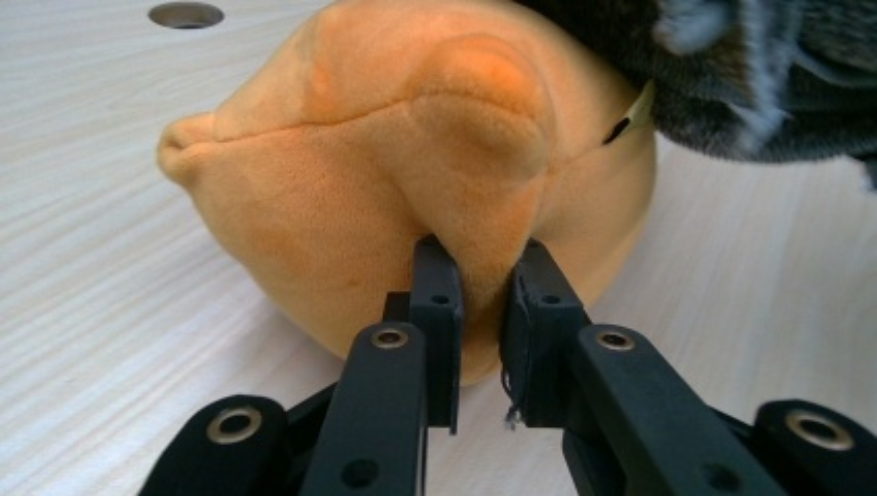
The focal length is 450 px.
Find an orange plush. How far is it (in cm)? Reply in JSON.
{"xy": [414, 133], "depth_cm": 9.3}
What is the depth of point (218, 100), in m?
0.260
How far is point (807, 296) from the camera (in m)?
0.227
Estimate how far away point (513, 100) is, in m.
0.079
